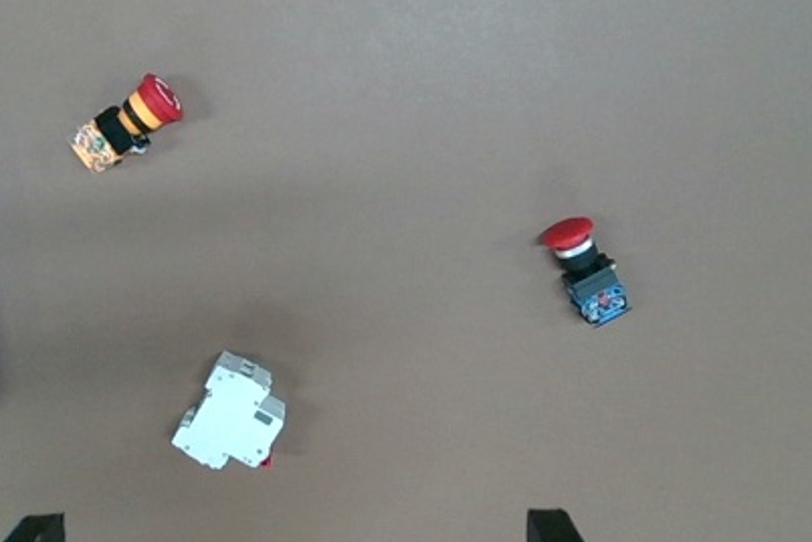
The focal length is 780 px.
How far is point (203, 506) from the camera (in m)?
0.640
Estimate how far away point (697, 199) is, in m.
0.598
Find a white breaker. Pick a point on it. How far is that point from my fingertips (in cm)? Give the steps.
Where the fingertips would meet: at (296, 526), depth ≈ 16.4 cm
White breaker: at (237, 419), depth ≈ 58.8 cm
Forward = object depth - fingertip depth = 58.8 - 16.4 = 42.4 cm
Right of the fingertips ≈ -7.2 cm
Down from the fingertips ≈ 7.4 cm
Straight-line distance = √(forward² + right² + down²) = √(42.4² + (-7.2)² + 7.4²) = 43.6 cm
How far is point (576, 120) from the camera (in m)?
0.585
